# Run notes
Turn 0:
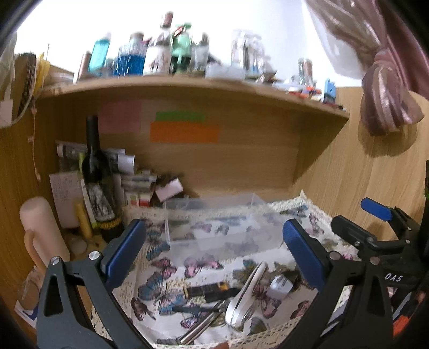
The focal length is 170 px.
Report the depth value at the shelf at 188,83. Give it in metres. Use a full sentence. The shelf at 188,83 lies at roughly 0.232 m from the camera.
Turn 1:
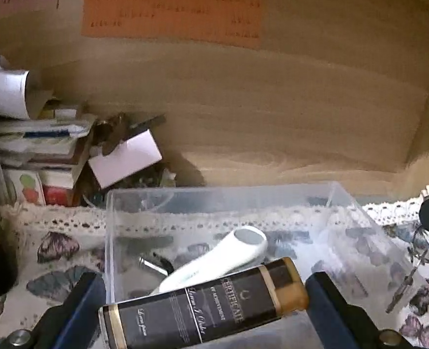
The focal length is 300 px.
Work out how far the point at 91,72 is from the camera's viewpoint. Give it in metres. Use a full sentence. The point at 91,72 lies at roughly 0.314 m from the camera.
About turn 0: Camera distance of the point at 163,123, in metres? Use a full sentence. The camera is separated from the point at 163,123 by 0.442 m.
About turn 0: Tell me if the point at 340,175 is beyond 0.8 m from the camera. nope
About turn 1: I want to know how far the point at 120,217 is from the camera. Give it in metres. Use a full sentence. The point at 120,217 lies at roughly 0.285 m from the camera.
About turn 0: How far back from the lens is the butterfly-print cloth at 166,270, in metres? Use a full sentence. The butterfly-print cloth at 166,270 has a depth from the camera of 0.267 m.
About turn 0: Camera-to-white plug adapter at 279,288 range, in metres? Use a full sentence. The camera is separated from the white plug adapter at 279,288 by 0.214 m.
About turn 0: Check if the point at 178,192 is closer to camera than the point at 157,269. nope
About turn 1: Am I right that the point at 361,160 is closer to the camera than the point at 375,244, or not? nope
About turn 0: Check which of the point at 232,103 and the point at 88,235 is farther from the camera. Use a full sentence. Comparing how far the point at 232,103 and the point at 88,235 are from the camera, the farther is the point at 232,103.
